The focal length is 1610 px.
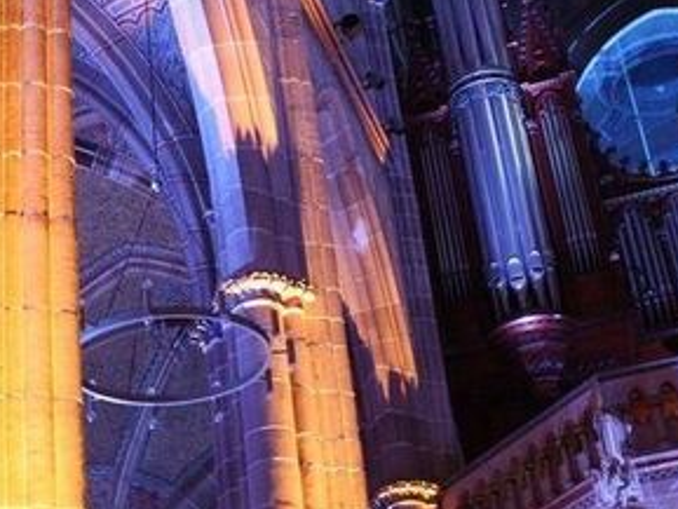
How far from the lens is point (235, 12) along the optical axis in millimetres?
12420

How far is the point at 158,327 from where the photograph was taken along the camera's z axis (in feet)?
58.7

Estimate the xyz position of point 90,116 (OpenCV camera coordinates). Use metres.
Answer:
(-2.75, -1.53, 17.64)

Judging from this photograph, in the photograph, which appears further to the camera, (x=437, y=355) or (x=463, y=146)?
(x=463, y=146)

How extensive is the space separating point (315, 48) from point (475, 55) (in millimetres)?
5430

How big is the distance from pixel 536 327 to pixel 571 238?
61.2 inches

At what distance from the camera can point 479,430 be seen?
1779 cm

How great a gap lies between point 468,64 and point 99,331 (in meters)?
11.2

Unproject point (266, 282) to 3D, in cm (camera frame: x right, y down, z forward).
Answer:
(-51, 20, 1120)

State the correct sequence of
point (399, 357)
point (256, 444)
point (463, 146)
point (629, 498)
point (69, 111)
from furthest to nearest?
point (463, 146), point (399, 357), point (629, 498), point (256, 444), point (69, 111)

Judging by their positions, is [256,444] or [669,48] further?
[669,48]

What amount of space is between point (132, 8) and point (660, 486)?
250 inches

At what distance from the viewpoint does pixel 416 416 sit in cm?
1561

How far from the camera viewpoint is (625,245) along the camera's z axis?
19318 millimetres

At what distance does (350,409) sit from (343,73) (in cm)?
551

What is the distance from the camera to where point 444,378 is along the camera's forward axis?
16.3 meters

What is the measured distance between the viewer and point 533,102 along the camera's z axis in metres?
20.1

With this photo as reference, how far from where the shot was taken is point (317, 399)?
1114 cm

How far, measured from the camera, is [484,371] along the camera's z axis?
17937 mm

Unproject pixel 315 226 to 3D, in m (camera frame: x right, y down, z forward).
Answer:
(-0.17, -0.21, 11.92)

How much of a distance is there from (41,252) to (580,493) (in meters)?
7.43

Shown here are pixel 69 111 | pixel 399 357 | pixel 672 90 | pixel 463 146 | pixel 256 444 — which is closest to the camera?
pixel 69 111

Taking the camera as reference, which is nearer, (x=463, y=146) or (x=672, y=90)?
(x=463, y=146)
